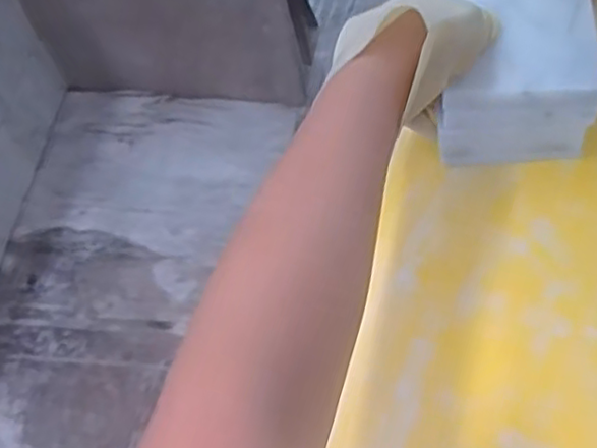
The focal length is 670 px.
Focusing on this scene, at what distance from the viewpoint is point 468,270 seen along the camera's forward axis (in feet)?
1.44

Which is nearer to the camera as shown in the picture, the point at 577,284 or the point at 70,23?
the point at 577,284

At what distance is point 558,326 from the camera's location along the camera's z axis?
1.350 feet

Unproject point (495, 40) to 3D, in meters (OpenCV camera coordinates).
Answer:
(0.125, -0.116, 0.419)

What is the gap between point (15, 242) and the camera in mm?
1194

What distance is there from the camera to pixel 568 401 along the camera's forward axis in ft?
1.27

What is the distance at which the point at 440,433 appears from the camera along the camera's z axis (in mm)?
396

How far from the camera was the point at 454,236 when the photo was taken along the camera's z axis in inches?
17.76

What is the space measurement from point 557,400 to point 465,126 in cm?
18.8

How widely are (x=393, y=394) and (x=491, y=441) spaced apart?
68 millimetres

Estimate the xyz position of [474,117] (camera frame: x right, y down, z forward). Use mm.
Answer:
(116, -70, 432)

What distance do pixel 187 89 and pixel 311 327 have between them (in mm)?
1061

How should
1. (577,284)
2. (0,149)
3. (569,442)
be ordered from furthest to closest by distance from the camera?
(0,149), (577,284), (569,442)

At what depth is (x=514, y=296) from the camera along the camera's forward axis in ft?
1.39

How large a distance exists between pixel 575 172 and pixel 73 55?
1.02 metres

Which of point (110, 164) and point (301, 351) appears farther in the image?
point (110, 164)

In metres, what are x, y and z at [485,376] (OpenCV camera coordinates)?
(0.118, 0.096, 0.405)

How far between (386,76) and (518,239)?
0.19m

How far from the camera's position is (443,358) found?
0.41 m

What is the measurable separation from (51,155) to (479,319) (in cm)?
102.6

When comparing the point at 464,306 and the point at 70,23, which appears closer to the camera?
the point at 464,306

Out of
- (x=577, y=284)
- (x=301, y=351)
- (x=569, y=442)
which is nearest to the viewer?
(x=301, y=351)

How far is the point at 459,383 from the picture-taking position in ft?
1.33
